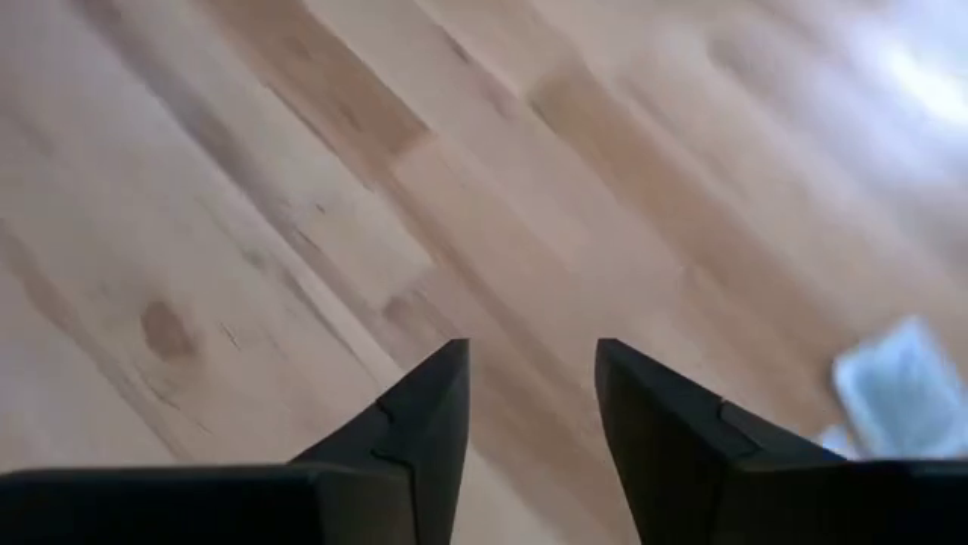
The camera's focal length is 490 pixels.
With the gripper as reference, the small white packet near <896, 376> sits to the right.
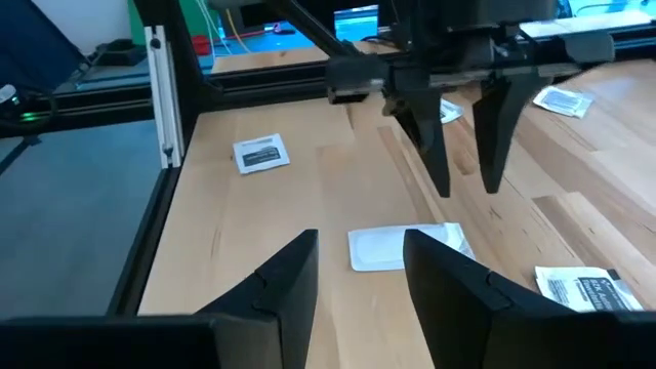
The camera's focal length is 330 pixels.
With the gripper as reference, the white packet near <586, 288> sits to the right.
